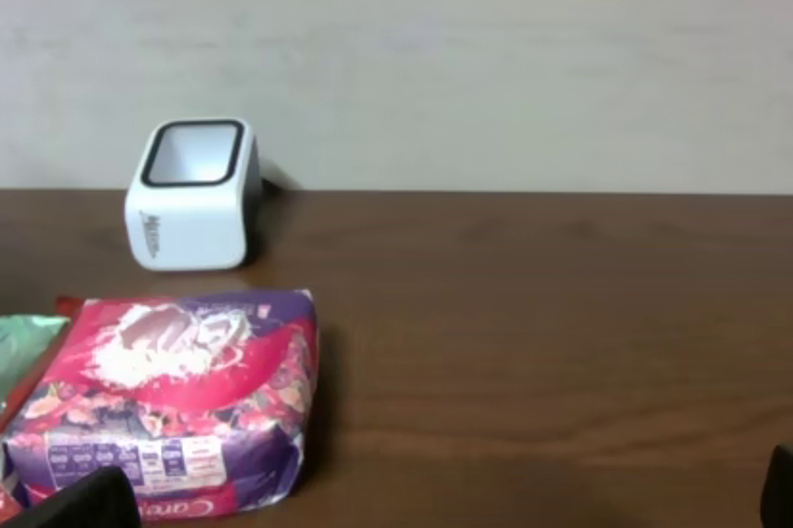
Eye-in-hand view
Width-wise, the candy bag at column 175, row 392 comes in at 12 cm.
